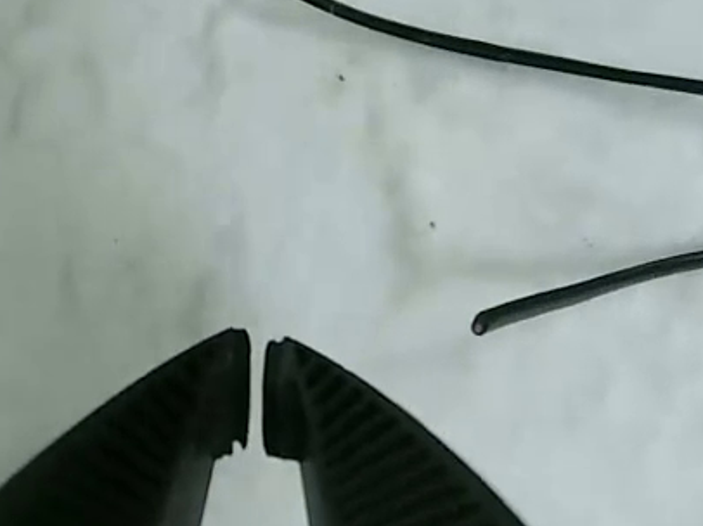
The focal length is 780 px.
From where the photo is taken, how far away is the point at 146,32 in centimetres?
19.2

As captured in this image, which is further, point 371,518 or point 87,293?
point 87,293

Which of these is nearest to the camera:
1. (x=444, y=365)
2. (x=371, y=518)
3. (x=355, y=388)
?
(x=371, y=518)

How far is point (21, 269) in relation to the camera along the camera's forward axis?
17.9 cm

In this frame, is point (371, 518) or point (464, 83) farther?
point (464, 83)

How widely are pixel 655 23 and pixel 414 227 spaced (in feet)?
0.25

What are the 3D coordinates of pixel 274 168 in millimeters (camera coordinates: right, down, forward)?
(-18, -22, 185)

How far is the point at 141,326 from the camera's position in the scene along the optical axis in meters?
0.18

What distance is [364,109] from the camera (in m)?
0.19

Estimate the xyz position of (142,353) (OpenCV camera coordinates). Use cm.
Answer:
(-4.7, 2.1, 17.5)

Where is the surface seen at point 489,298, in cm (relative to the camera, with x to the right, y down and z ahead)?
(3.0, 0.8, 18.0)

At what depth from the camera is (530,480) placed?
0.17m

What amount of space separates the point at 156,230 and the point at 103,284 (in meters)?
0.02

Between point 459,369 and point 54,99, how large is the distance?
0.382 feet

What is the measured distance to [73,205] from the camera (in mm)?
182

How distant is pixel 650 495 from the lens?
17.1cm

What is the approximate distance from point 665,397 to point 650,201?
0.04 meters

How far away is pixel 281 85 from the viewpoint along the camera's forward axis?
190mm

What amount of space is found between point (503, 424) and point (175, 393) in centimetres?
8.3

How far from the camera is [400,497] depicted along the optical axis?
3.78 inches

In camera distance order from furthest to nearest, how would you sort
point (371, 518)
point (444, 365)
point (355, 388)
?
1. point (444, 365)
2. point (355, 388)
3. point (371, 518)

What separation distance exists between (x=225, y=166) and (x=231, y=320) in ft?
0.12

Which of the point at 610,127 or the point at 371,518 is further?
the point at 610,127
